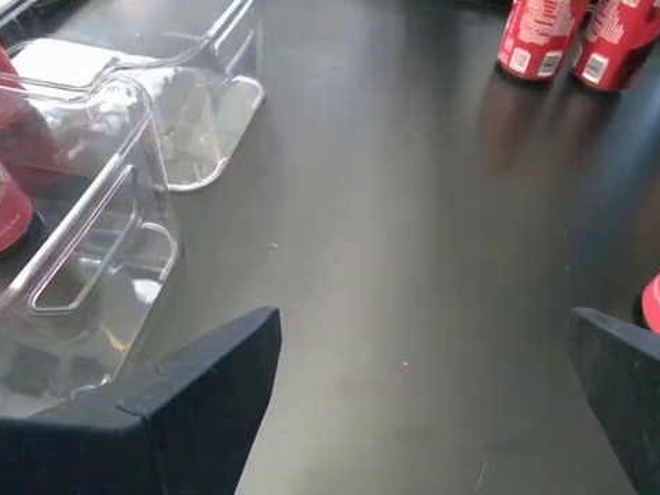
Tool tip moves 20 cm along its heading. Still short of the red Coca-Cola can @ (535, 52) afterwards? Reply YES or NO.
YES
Along the gripper's forward direction, how far do the fingertips have left to the red soda can @ (627, 22), in centimetres?
33.3 cm
How far does the red Coca-Cola can @ (535, 52) sit to either side of the jaws, in centimetres?
right 12.2 cm
Relative to my gripper, is the red soda can @ (627, 22) on the left or the right?
right
As seen by the hand camera, should the hand move up or down to line up on the red Coca-Cola can @ (535, 52)?
up
To aim straight at the red soda can @ (627, 22), how far up or down in the gripper's own frame should the gripper travel, in centimetres?
up 11.4 cm
